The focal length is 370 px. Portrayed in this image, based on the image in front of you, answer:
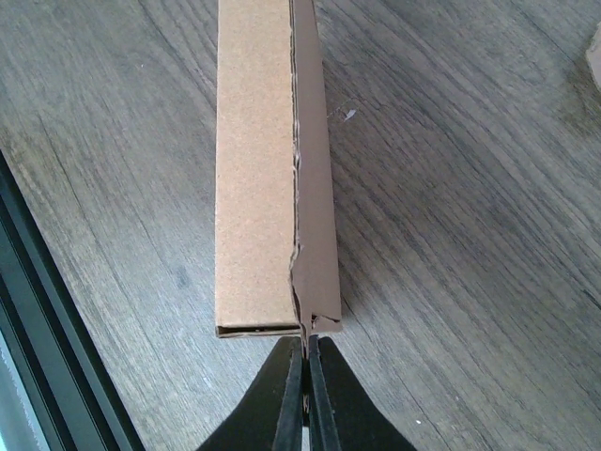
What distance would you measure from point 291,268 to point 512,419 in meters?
0.195

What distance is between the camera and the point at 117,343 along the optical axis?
0.276 m

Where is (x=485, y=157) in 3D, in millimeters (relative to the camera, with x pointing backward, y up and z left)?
(-247, 46, -127)

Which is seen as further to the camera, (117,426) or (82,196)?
(82,196)

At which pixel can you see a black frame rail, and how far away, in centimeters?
(56, 319), 28.9 centimeters

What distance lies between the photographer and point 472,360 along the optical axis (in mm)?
226

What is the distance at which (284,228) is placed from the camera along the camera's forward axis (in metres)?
0.118

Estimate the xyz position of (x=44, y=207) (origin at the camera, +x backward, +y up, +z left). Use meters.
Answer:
(-0.312, 0.016, 0.219)

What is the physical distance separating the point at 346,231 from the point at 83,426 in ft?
0.790

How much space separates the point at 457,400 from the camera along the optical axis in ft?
0.734

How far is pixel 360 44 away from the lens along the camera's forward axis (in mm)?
281

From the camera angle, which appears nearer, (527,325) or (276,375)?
(276,375)

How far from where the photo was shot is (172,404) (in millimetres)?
259

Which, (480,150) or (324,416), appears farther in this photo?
(480,150)

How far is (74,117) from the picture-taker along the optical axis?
12.72 inches

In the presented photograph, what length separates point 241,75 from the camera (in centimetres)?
13.6

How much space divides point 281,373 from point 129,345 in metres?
0.244

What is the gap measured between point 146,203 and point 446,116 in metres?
0.236
